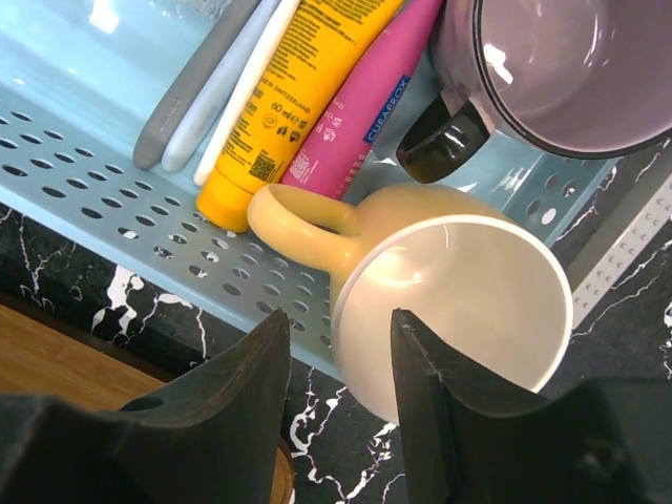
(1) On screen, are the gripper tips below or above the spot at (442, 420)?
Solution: above
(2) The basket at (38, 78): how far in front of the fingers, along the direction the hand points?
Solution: 12.4 centimeters
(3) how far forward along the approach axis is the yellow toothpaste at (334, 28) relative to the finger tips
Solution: 11.5 centimeters
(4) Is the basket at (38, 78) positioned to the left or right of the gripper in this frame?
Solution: left
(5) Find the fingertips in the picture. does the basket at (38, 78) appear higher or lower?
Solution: higher
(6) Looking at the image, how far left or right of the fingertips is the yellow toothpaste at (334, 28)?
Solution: right: 0.4 centimeters
